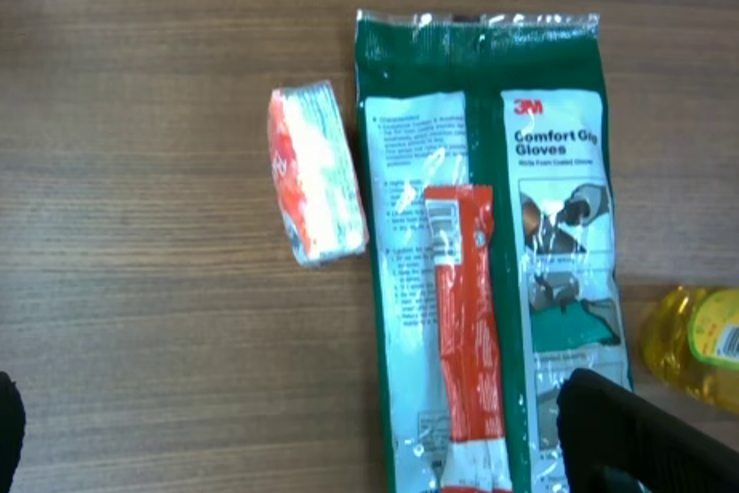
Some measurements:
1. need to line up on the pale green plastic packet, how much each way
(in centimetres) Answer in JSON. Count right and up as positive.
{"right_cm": 9.6, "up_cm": 0.5}
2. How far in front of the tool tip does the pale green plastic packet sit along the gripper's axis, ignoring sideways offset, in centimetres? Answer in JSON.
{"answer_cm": 19.0}
